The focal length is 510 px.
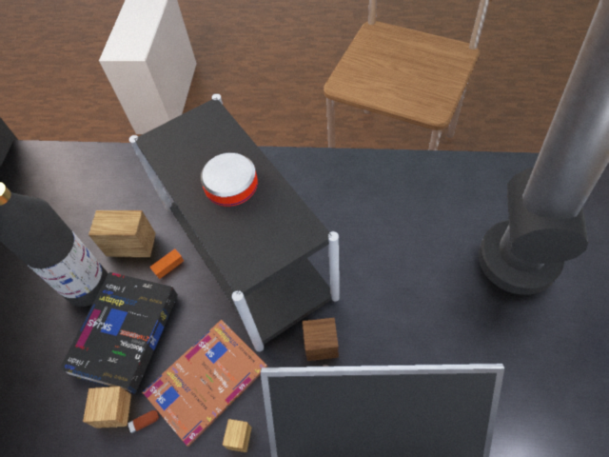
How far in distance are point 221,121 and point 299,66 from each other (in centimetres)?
170.3

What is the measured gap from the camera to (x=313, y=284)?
94.3 cm

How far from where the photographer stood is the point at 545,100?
2263 millimetres

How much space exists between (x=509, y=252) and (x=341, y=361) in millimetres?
349

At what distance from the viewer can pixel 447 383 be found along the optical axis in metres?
0.691

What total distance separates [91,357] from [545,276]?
2.622 ft

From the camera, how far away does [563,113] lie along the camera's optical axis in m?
0.628

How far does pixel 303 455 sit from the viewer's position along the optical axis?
0.771 metres

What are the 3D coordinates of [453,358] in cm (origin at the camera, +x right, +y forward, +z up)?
(25.3, 87.0, -22.1)

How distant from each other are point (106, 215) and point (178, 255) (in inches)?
6.07

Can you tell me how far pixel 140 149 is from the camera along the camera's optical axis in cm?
87.4

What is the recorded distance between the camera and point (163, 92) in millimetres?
2129

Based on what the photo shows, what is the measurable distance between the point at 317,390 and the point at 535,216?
1.367 ft

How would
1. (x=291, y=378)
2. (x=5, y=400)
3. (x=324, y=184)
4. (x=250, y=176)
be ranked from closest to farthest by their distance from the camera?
(x=291, y=378)
(x=250, y=176)
(x=5, y=400)
(x=324, y=184)

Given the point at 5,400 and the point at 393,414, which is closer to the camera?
the point at 393,414

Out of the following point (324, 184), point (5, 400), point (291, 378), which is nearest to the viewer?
point (291, 378)

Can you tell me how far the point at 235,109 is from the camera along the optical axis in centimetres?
235.8

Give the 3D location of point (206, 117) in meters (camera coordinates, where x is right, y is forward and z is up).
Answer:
(-0.173, 0.902, 0.195)

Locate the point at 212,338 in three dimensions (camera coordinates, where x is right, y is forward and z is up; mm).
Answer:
(-162, 906, -194)

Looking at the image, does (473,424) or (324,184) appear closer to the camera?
(473,424)

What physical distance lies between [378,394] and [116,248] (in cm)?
57.8

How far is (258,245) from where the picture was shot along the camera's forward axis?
2.486ft
